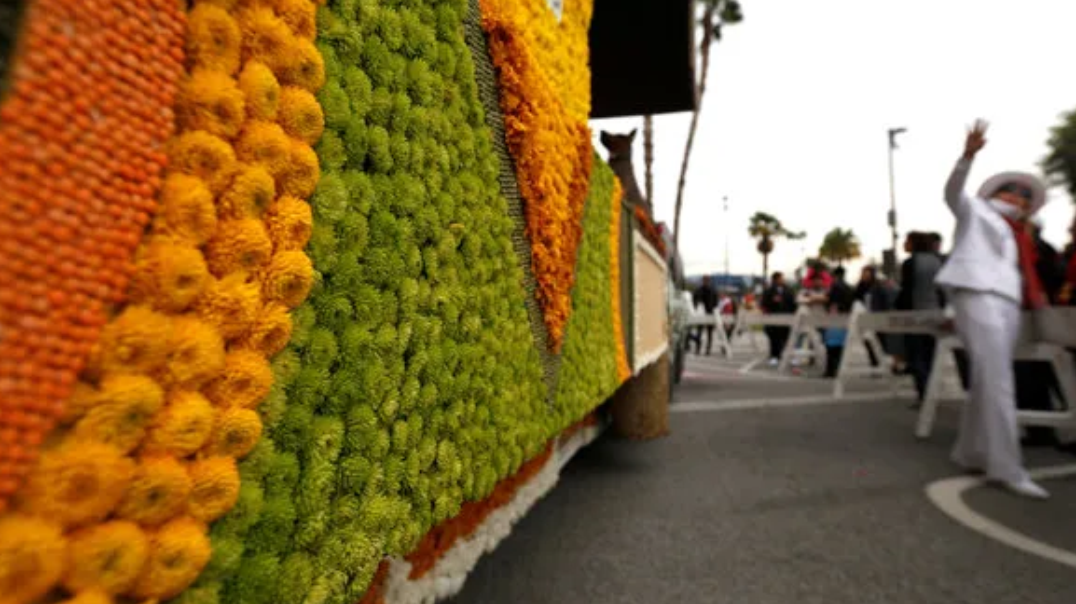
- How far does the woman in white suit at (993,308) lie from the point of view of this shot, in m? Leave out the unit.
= 3.97
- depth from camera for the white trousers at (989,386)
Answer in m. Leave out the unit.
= 3.95
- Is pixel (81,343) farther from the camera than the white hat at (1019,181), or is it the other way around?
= white hat at (1019,181)
